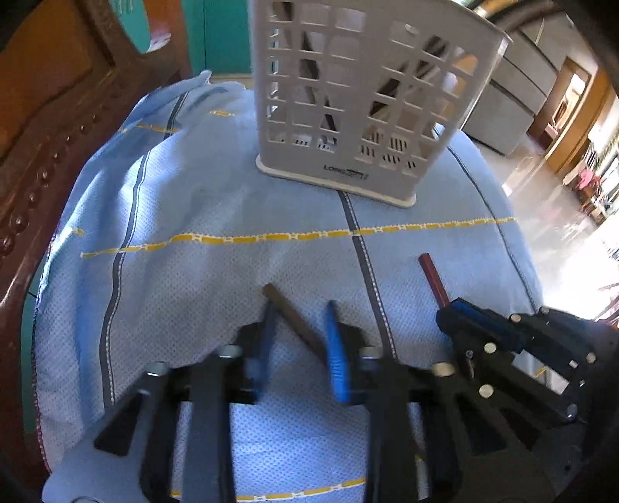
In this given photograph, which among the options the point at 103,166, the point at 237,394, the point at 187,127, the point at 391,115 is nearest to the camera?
the point at 237,394

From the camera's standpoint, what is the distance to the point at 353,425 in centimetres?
9.7

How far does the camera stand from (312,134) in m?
0.14

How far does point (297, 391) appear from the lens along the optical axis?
0.10 meters

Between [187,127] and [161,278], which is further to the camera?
[187,127]

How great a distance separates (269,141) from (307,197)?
0.161 ft

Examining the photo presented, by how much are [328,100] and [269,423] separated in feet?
0.58

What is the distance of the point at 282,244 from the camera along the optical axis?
146mm

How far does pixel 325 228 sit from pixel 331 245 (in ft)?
0.04

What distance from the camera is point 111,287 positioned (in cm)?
11.2

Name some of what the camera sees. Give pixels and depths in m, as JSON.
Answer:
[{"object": "red chopstick", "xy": [433, 274], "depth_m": 0.144}, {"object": "white slotted utensil basket", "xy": [348, 115], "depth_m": 0.123}, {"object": "blue cloth", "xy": [193, 193], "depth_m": 0.154}, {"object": "brown chopstick", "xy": [286, 309], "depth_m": 0.126}]

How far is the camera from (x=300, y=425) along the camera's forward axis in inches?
3.78

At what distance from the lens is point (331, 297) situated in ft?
0.43

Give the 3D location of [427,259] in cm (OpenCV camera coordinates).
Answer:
(8.9, 0.7, 14.9)

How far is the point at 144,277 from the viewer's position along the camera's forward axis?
0.12 metres

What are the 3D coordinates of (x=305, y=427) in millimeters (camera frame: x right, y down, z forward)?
(3, 89, 96)

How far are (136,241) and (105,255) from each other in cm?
2.7

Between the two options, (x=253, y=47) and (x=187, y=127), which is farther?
(x=187, y=127)
